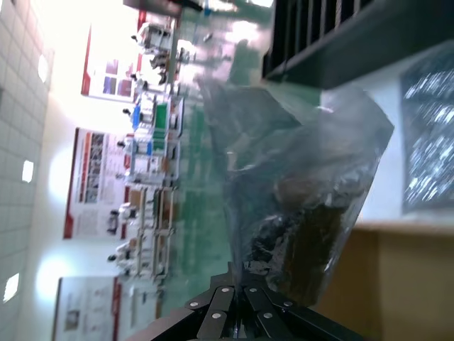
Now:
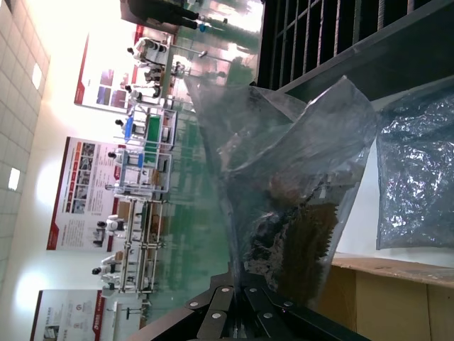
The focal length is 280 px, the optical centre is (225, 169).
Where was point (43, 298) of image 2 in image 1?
[63, 285]
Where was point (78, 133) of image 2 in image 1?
[86, 124]
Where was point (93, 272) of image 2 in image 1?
[109, 259]
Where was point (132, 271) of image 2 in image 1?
[146, 257]
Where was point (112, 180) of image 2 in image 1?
[122, 169]
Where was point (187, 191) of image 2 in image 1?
[197, 177]
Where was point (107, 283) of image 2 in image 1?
[123, 269]
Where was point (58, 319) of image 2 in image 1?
[78, 304]
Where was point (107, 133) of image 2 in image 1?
[115, 122]
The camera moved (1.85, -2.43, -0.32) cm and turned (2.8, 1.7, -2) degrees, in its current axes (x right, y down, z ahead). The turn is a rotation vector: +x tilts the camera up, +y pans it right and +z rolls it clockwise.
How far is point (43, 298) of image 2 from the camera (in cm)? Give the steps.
In image 1: (63, 285)
Lens distortion: small
With the camera's turn undone = (63, 285) rotated by (-2.8, -1.7, 2) degrees = (44, 298)
Parallax in x = 44 - 43 = 1 px, too small to triangulate
Estimated depth ≈ 583.7 cm
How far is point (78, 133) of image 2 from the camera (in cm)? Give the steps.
In image 1: (86, 124)
Lens distortion: small
With the camera's turn undone = (86, 124) rotated by (-2.8, -1.7, 2) degrees = (78, 132)
Parallax in y = 132 - 133 = -1 px, too small to triangulate
Estimated depth ≈ 609.2 cm
